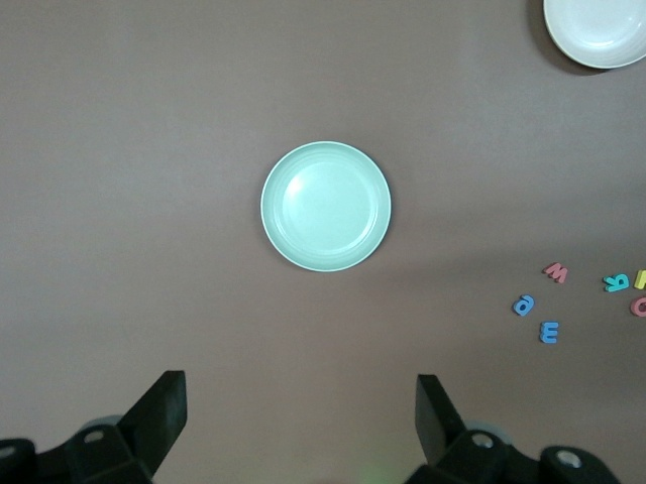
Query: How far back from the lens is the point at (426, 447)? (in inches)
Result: 5.3 in
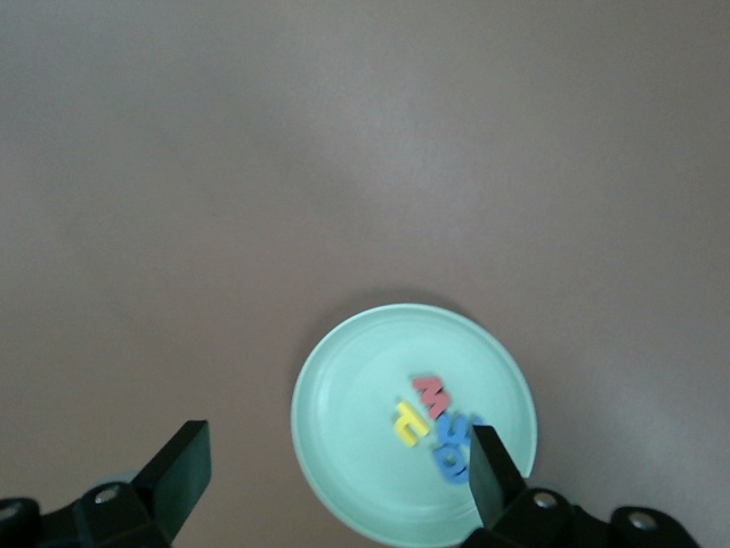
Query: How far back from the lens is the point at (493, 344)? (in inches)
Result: 13.5 in
